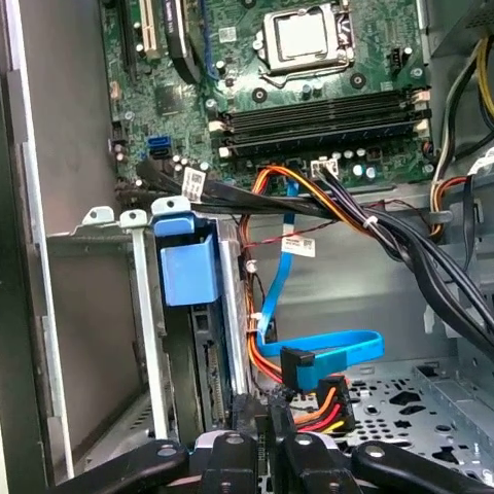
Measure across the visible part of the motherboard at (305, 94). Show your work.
Real span: about 23.9 cm
Endpoints: (109, 94), (429, 94)
Apparent span = 429 - 109 = 320 px
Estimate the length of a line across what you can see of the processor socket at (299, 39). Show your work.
Real span: about 6.3 cm
Endpoints: (255, 47), (338, 34)
Apparent span = sqrt((338 - 255)^2 + (47 - 34)^2) = 84 px
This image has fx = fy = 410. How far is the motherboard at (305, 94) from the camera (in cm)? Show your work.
Distance = focal length * real span / apparent span = 410 * 23.9 / 320 = 30.6 cm
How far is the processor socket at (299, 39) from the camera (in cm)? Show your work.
Distance = focal length * real span / apparent span = 410 * 6.3 / 84 = 30.8 cm
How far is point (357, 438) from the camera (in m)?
0.227
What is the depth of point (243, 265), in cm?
25.7
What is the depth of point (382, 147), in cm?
30.4
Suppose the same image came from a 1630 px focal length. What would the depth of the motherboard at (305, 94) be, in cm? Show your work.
Distance = focal length * real span / apparent span = 1630 * 23.9 / 320 = 121.7 cm
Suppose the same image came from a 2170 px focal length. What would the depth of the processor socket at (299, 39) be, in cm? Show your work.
Distance = focal length * real span / apparent span = 2170 * 6.3 / 84 = 162.8 cm
